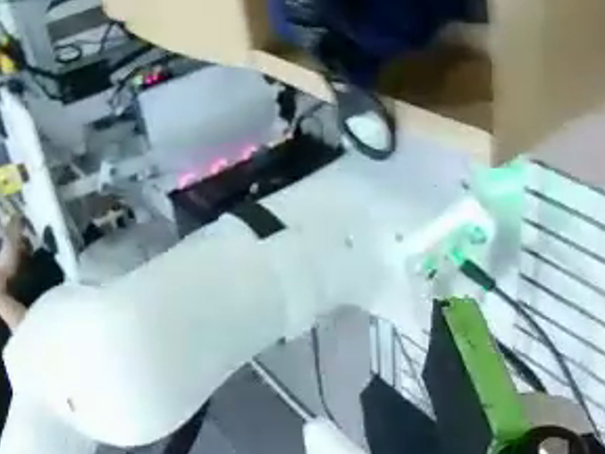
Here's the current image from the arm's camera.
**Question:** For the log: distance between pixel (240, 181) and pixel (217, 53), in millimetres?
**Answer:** approx. 1733mm

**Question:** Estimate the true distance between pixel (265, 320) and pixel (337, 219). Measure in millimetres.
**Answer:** approx. 99mm

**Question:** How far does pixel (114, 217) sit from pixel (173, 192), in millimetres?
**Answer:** approx. 423mm

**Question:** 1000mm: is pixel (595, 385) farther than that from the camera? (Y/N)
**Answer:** N

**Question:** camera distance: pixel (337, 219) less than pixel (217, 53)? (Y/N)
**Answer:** N

